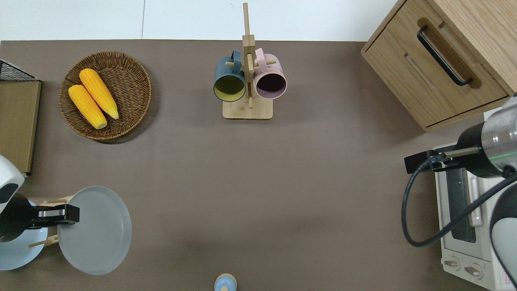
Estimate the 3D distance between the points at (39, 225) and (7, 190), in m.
0.121
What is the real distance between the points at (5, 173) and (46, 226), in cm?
14.7
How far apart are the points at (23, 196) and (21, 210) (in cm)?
3.1
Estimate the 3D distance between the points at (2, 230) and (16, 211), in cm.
2.8
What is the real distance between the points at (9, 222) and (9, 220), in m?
0.004
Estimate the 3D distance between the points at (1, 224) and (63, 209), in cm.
8.5
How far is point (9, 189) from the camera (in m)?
0.377
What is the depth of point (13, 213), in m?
0.409
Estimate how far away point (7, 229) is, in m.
0.403
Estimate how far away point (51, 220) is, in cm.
49.6
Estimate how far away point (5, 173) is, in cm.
37.5
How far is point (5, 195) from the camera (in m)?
0.376
